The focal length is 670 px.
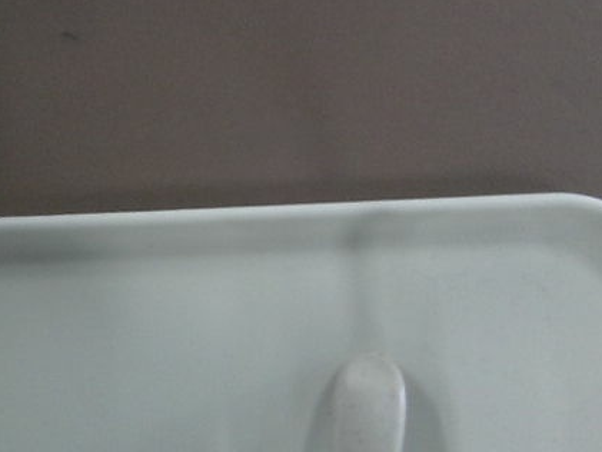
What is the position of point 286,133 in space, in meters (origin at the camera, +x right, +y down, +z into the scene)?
(-0.004, -0.024, 0.175)

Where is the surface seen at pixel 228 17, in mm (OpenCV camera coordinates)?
(-19, -56, 176)

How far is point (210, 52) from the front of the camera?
0.575ft

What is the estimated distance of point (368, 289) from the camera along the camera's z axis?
6.72 inches

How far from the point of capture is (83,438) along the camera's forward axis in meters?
0.17

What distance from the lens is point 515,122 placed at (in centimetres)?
17.6

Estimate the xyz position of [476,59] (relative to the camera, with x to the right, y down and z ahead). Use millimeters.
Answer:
(47, -44, 177)

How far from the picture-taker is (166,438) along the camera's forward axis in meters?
0.17

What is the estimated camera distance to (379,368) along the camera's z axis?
0.17 metres

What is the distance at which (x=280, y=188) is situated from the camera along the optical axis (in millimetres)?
174

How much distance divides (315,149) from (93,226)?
0.197 feet

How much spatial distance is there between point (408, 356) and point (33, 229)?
0.10 m

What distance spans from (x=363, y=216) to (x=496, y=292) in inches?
1.54

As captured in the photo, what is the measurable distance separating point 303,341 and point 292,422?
2.0 cm

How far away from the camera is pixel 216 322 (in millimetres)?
170

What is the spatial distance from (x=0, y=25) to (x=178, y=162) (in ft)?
0.20

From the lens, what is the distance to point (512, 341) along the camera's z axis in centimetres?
17.1
